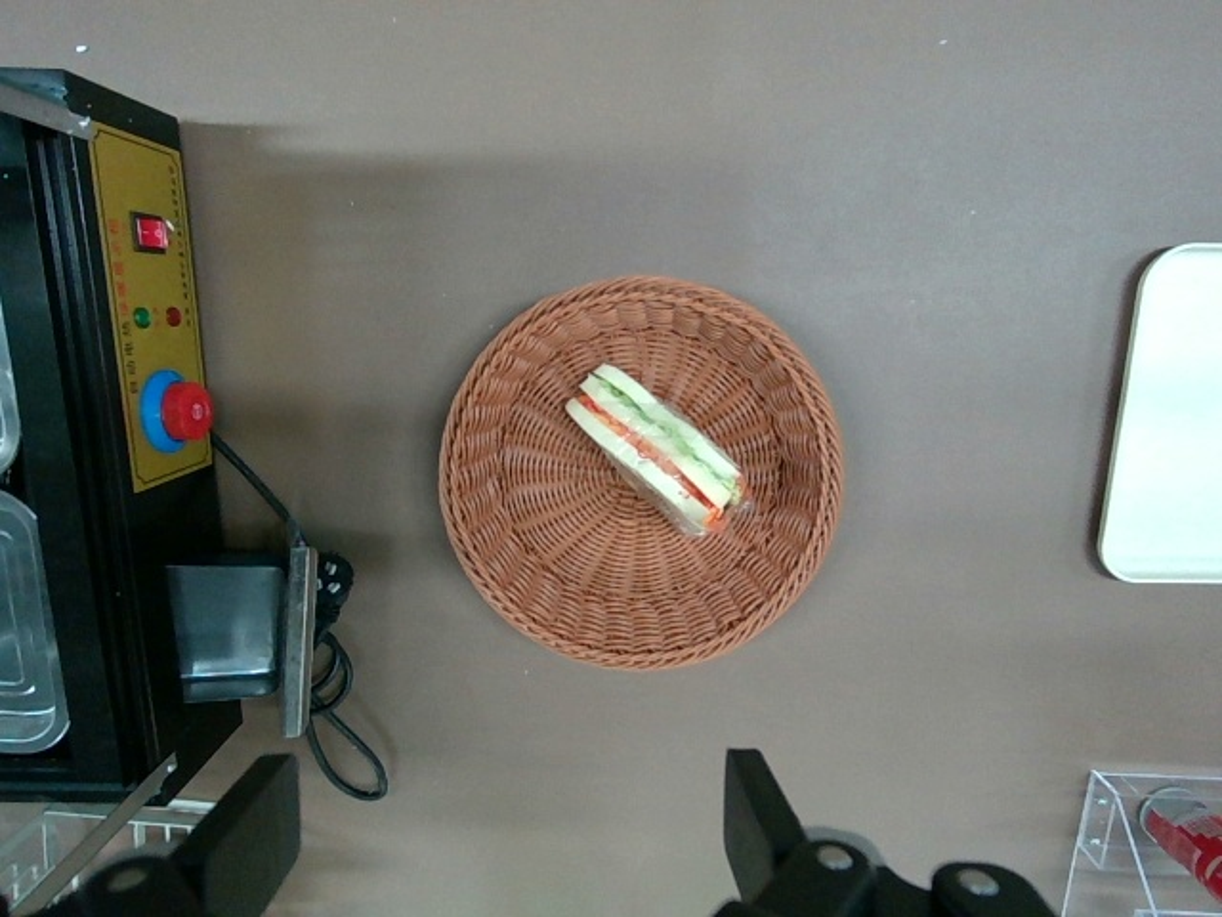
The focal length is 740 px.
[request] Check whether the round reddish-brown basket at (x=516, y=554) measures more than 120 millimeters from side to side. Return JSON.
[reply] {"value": true}
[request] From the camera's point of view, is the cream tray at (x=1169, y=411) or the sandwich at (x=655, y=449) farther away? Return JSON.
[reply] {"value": "cream tray"}
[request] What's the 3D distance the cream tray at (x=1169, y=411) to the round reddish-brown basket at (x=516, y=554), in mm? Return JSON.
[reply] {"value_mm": 521}
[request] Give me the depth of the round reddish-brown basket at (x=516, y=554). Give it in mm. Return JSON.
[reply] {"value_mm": 580}
